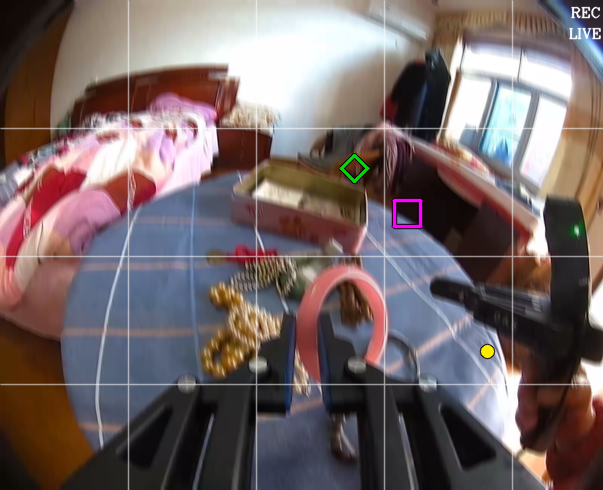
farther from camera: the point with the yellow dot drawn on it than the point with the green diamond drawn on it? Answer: nope
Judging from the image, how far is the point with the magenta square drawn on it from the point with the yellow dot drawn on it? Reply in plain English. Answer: Straight-line distance, the point with the magenta square drawn on it to the point with the yellow dot drawn on it: 155.6 cm.
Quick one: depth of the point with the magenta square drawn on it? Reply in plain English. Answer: Relative to the camera, the point with the magenta square drawn on it sits at a depth of 158.9 cm.
